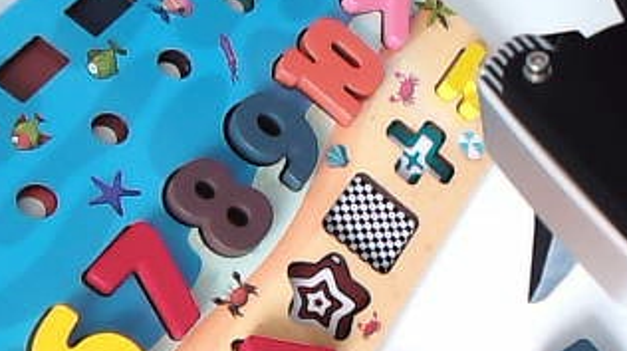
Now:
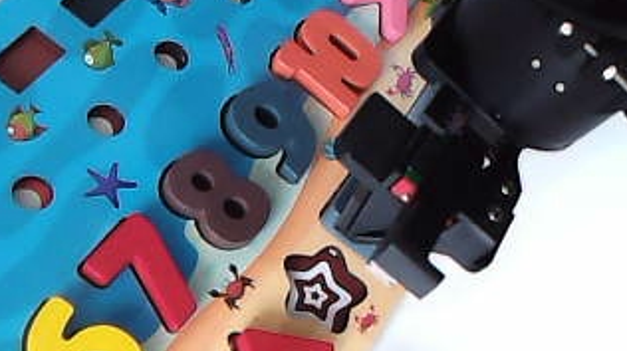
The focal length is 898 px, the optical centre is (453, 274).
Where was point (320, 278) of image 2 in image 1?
[323, 285]
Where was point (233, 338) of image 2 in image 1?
[236, 345]
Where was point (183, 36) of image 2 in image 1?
[186, 45]
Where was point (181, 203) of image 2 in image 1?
[185, 211]
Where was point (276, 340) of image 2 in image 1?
[279, 347]
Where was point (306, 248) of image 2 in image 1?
[309, 256]
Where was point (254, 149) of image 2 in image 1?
[258, 157]
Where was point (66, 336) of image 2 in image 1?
[70, 343]
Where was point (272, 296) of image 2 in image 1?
[276, 303]
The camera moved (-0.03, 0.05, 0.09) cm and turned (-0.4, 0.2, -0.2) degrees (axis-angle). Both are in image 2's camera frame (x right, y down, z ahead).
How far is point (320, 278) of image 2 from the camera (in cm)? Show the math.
Match in image 1: (323, 285)
Lens distortion: small
Corrected for the turn = (323, 285) rotated by (0.4, -0.2, 0.2) degrees = (320, 278)
Shift in x = 320 − 320 = 0 px, too small to triangulate
Depth by eye ≈ 37.2 cm
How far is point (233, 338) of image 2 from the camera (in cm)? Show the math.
Match in image 1: (236, 345)
Lens distortion: small
Corrected for the turn = (236, 345) rotated by (0.4, -0.2, 0.2) degrees = (233, 338)
Shift in x = 233 − 233 = 0 px, too small to triangulate
Depth by eye ≈ 34.6 cm
